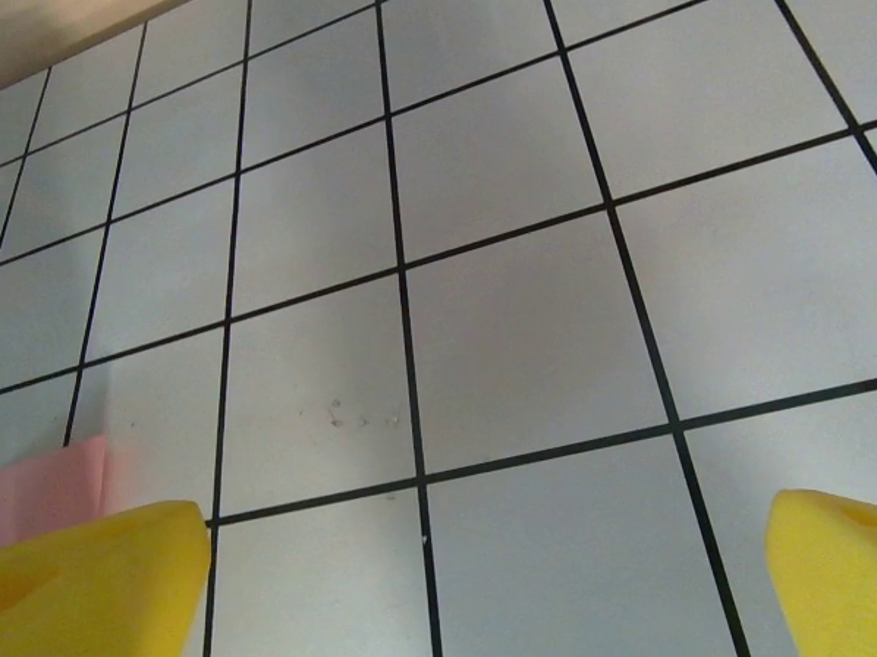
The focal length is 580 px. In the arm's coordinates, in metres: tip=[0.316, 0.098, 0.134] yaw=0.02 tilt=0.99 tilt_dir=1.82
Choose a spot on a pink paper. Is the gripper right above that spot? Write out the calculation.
Pink paper: pixel (50, 492)
Going straight down, the gripper lands at: (600, 573)
Error right in the picture ≈ -0.273 m
Error up in the picture ≈ 0.046 m
Picture right, in the arm's axes = (cos(yaw), sin(yaw)) = (cos(0.02), sin(0.02)) = (1.000, 0.020)
Picture up, in the arm's axes = (-sin(yaw), cos(yaw)) = (-0.020, 1.000)
Move = error right * picture right + error up * picture up = -0.273 * (1.000, 0.020) + 0.046 * (-0.020, 1.000) = (-0.274, 0.041) m
Goal = tip + move = (0.316, 0.098) + (-0.274, 0.041) = (0.042, 0.139) m
Distance to move = sqrt((-0.274)^2 + 0.041^2) = 0.277 m
Lined up (within 0.02 m)? 0.277 >= 0.02, so no
